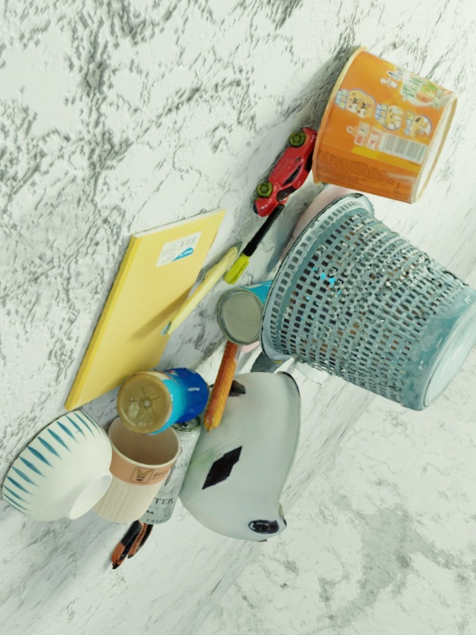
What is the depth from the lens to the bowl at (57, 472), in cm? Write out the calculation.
Edges: (102, 428), (24, 516)
Actual size across the line of sight ≈ 11.7 cm
Size in pixels = √((102 - 24)² + (516 - 428)²) = 118 px
Focal length ≈ 810 px
Depth = focal length × actual size / size in pixels = 810 × 11.7 / 118 = 80.3 cm
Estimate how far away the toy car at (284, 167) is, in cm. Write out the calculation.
Edges: (315, 130), (259, 216)
Actual size across the line of sight ≈ 10.8 cm
Size in pixels = √((315 - 259)² + (216 - 130)²) = 103 px
Depth = focal length × actual size / size in pixels = 810 × 10.8 / 103 = 84.9 cm
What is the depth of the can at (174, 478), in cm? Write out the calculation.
Edges: (190, 420), (153, 525)
Actual size across the line of sight ≈ 13.8 cm
Size in pixels = √((190 - 153)² + (525 - 420)²) = 111 px
Depth = focal length × actual size / size in pixels = 810 × 13.8 / 111 = 100.7 cm
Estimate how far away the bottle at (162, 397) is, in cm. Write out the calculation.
Edges: (116, 399), (208, 398)
Actual size across the line of sight ≈ 10.5 cm
Size in pixels = √((208 - 116)² + (399 - 398)²) = 92 px
Depth = focal length × actual size / size in pixels = 810 × 10.5 / 92 = 92.4 cm
